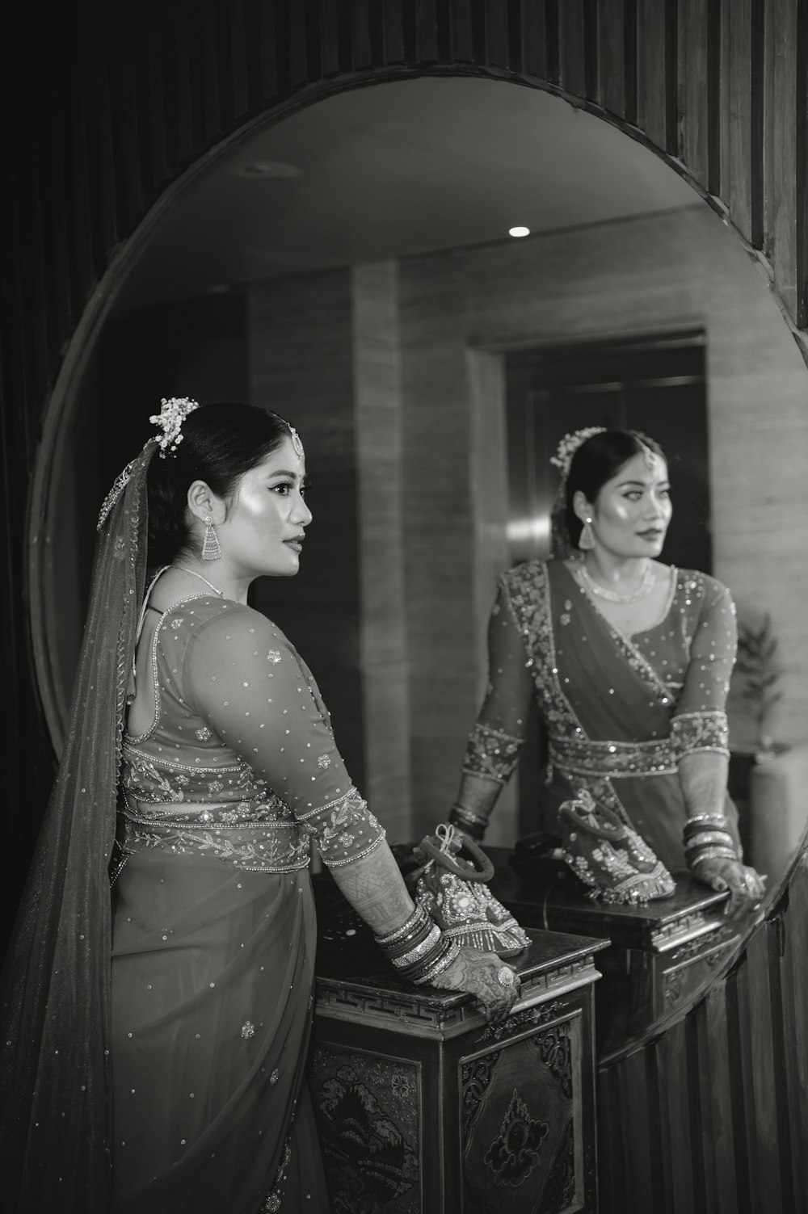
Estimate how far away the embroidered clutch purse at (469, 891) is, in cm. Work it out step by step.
Edge pixels: (439, 824), (506, 957)
Physical size ≈ 22.7 cm
Size in pixels = √((506 − 439)² + (957 − 824)²) = 149 px
Focal length ≈ 1250 px
Distance from the camera = focal length × physical size / size in pixels = 1250 × 22.7 / 149 = 190.4 cm
